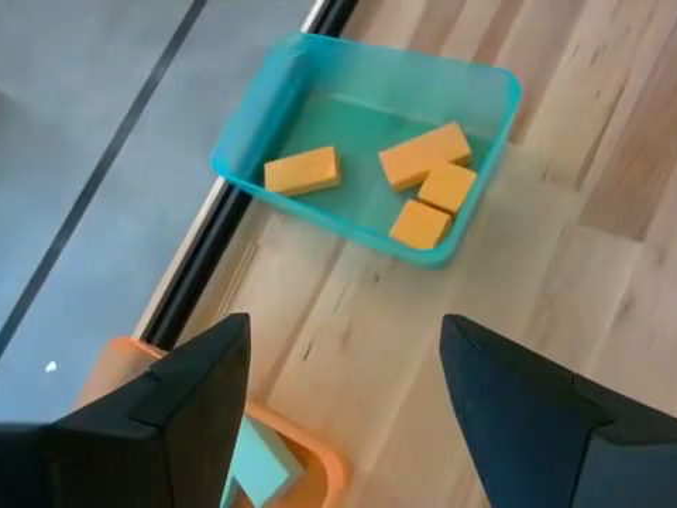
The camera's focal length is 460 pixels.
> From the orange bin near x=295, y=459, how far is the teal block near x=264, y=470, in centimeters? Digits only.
2.7
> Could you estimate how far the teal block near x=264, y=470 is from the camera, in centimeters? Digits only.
28.0
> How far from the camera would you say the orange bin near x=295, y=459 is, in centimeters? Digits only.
30.1
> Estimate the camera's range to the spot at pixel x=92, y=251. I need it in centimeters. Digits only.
172.1
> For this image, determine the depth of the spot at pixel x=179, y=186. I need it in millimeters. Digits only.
1684
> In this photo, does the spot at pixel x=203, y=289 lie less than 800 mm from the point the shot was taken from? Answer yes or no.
Yes
